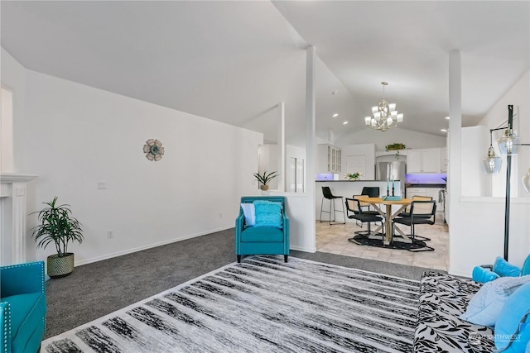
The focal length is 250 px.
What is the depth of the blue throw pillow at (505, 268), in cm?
185.3
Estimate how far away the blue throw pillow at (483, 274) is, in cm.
186.3
